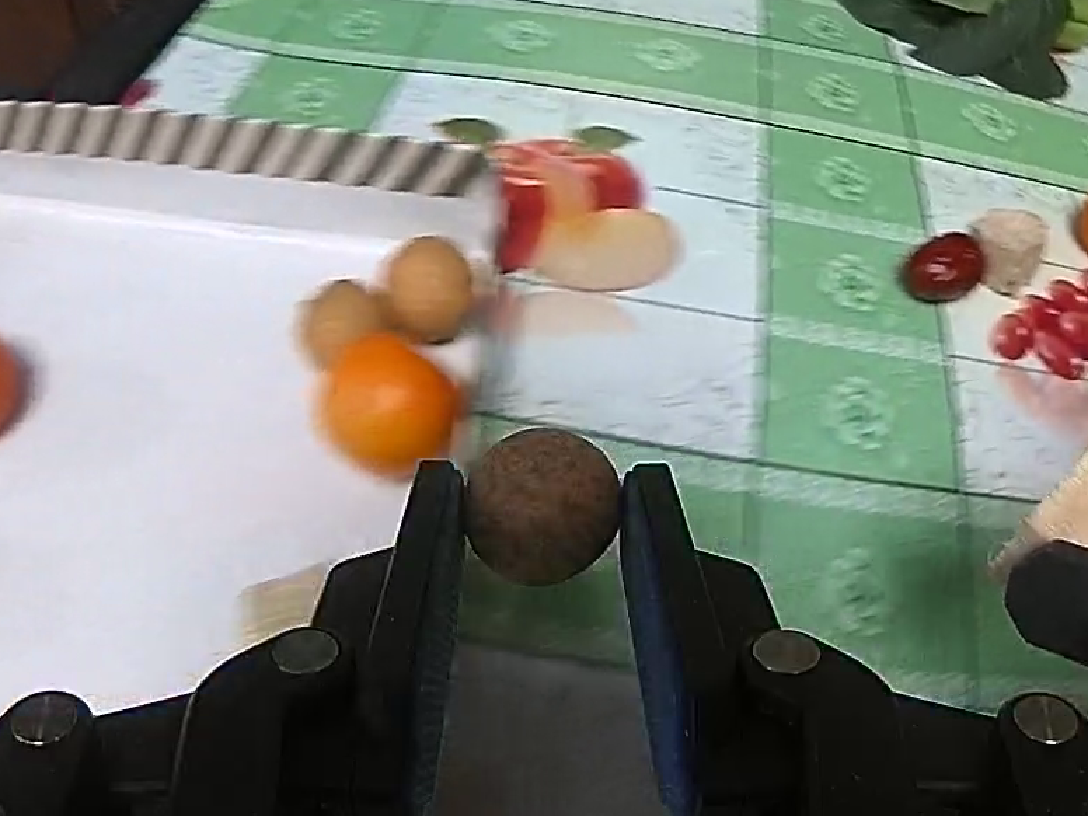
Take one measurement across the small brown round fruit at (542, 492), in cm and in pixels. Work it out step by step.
Physical span ≈ 2.3 cm
Edge pixels: (538, 585), (546, 428)
Span in pixels = √((546 − 538)² + (585 − 428)²) = 157 px
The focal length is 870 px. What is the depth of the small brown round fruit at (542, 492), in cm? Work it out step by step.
Depth = focal length × physical span ÷ span in pixels = 870 × 2.3 ÷ 157 = 12.7 cm
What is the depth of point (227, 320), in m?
0.227
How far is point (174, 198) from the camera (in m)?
0.244
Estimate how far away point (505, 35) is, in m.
0.340
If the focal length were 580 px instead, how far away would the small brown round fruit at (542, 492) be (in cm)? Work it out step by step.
Depth = focal length × physical span ÷ span in pixels = 580 × 2.3 ÷ 157 = 8.5 cm
